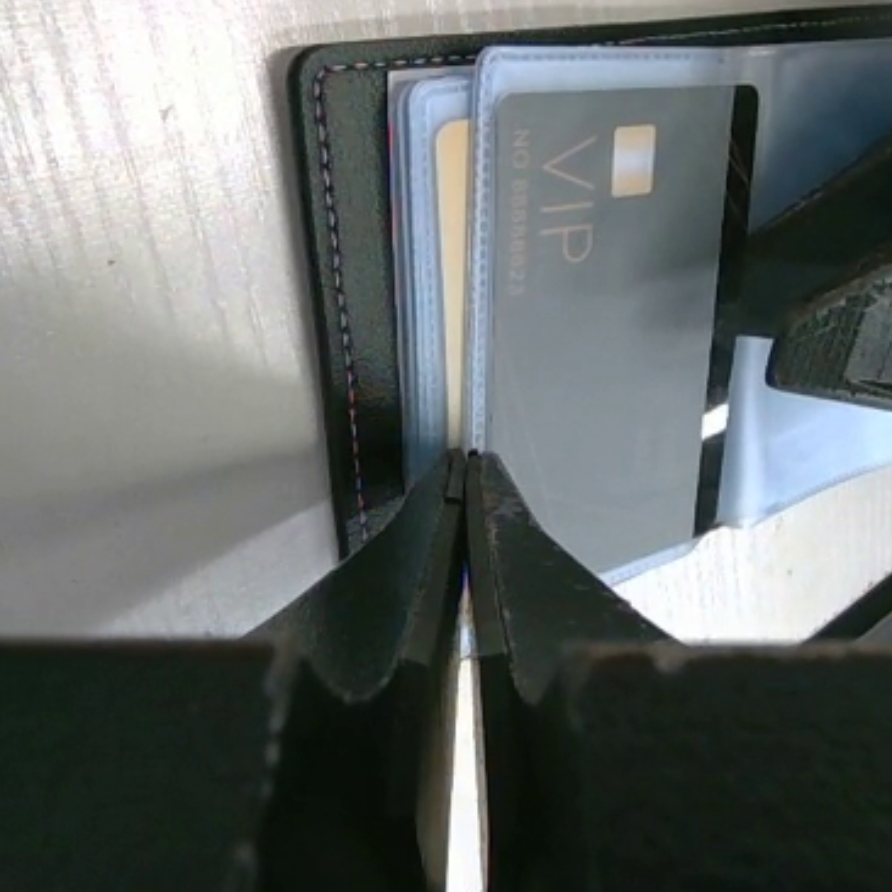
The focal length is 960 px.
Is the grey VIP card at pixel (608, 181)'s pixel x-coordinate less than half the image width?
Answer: No
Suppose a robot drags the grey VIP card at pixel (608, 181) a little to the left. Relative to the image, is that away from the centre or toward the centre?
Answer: Toward the centre
